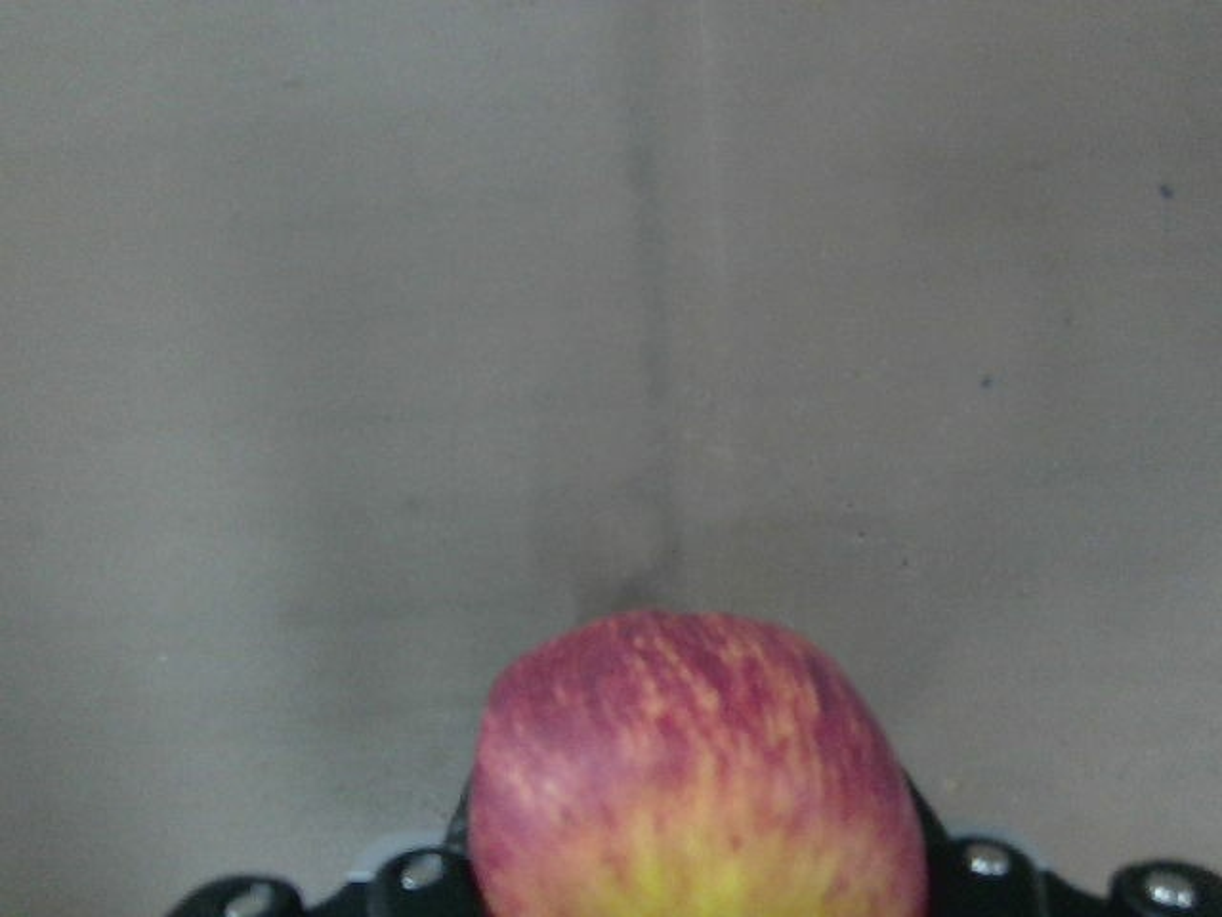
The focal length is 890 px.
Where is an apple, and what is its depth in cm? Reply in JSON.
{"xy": [680, 765], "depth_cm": 11.7}
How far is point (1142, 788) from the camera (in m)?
0.170
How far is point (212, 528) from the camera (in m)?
0.181
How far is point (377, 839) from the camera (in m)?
0.181
